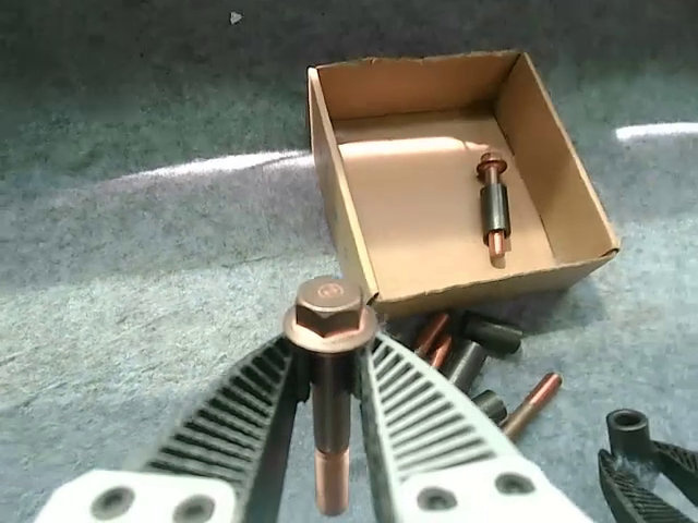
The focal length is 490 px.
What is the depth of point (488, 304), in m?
0.313
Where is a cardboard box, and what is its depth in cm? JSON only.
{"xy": [404, 128], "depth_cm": 35.9}
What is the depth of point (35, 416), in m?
0.250
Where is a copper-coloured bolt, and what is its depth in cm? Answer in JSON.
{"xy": [331, 324], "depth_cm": 11.6}
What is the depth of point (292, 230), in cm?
31.5
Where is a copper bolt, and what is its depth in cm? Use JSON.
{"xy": [543, 391], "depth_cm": 28.6}
